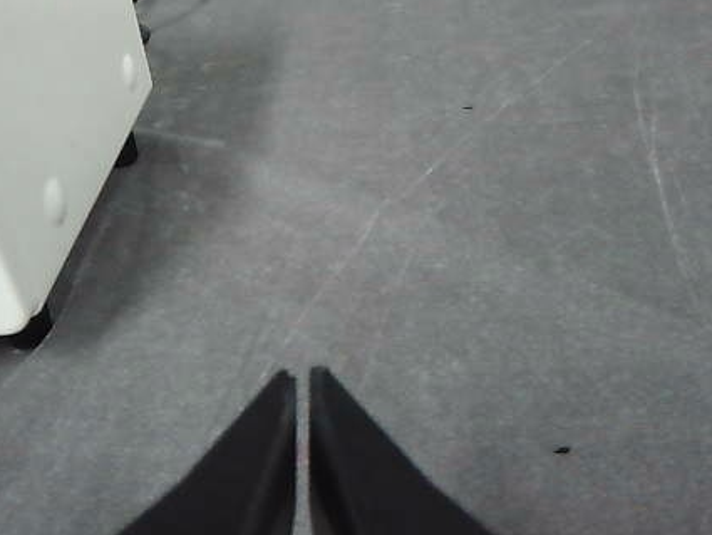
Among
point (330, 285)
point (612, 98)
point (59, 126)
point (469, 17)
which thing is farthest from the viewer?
point (469, 17)

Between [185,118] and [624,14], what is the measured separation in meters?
0.32

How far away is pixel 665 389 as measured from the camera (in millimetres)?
272

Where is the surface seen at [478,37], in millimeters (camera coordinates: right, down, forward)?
(86, -161, 528)

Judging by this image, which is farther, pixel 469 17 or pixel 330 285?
pixel 469 17

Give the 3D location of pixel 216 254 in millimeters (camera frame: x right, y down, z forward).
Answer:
(-65, -6, 349)

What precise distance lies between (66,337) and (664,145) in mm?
306

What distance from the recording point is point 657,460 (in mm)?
250

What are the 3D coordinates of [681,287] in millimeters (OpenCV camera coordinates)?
(128, 7, 312)

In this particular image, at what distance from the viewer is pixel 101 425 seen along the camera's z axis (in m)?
0.27

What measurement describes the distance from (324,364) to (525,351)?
0.07 meters

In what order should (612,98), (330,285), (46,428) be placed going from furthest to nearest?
(612,98) > (330,285) > (46,428)

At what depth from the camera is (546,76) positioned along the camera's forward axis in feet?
1.55

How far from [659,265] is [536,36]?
252 mm

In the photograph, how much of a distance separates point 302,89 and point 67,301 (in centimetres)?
22.2

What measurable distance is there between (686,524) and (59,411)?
0.692 ft

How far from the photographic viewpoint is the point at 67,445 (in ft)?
0.88

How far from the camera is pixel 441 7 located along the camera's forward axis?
0.58m

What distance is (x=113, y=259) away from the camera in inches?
13.83

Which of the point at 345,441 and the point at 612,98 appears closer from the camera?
the point at 345,441

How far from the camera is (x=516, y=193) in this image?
372 millimetres

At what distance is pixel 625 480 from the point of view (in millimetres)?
245
